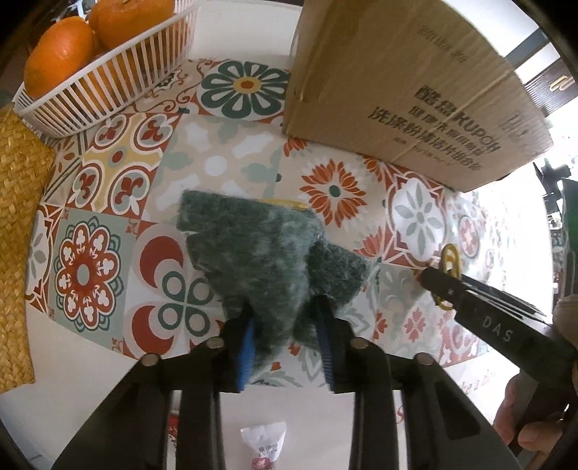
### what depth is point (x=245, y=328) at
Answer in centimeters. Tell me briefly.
Seen from the camera, point (x=245, y=328) lies at a depth of 8.8 centimeters.

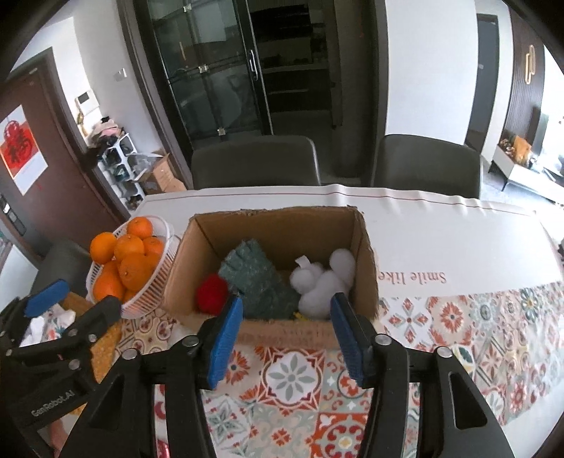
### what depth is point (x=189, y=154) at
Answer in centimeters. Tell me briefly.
Seen from the camera, point (x=189, y=154) lies at a depth of 152.9 centimeters.

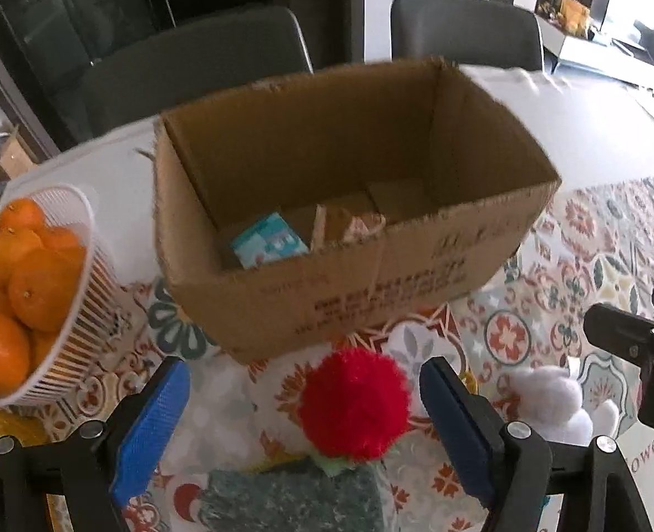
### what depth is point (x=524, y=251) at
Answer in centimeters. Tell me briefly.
Seen from the camera, point (x=524, y=251) lies at a depth of 31.8 centimeters.

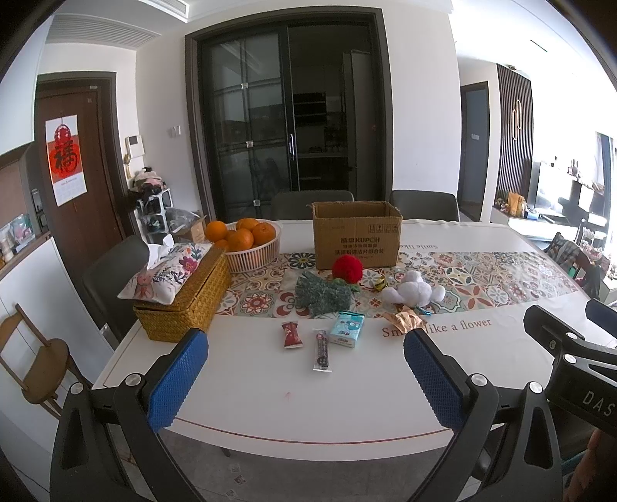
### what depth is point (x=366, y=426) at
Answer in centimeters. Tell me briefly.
Seen from the camera, point (x=366, y=426) lies at a depth of 28.0 centimeters.

